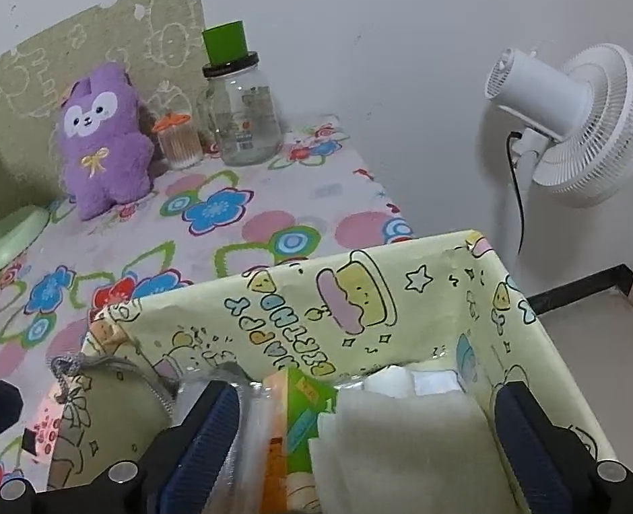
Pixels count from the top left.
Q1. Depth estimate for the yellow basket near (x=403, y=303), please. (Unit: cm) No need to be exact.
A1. 20

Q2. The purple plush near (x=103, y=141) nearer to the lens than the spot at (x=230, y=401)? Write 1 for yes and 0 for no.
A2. 0

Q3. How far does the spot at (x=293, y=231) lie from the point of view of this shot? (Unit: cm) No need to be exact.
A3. 39

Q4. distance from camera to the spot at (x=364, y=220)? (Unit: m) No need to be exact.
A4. 0.38

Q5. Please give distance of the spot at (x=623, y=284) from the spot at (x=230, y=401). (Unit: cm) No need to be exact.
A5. 139

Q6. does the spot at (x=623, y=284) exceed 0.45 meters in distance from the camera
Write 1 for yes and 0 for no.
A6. 1

